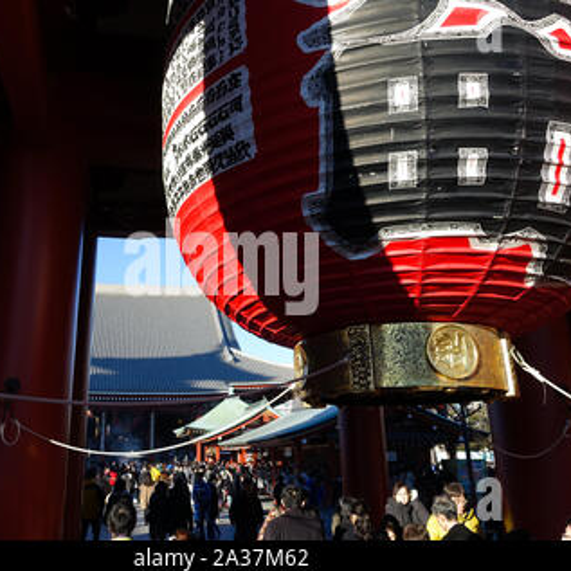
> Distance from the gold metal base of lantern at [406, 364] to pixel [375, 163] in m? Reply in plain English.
The gold metal base of lantern at [406, 364] lies at a distance from pixel [375, 163] of about 1.14 m.
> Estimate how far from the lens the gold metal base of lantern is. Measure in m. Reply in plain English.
The z-distance from the camera to the gold metal base of lantern is 3.68 m.
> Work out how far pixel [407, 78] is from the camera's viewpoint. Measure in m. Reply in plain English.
The estimated depth of pixel [407, 78] from the camera is 3.50 m.
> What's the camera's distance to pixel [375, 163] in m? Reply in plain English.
The image puts pixel [375, 163] at a depth of 3.53 m.
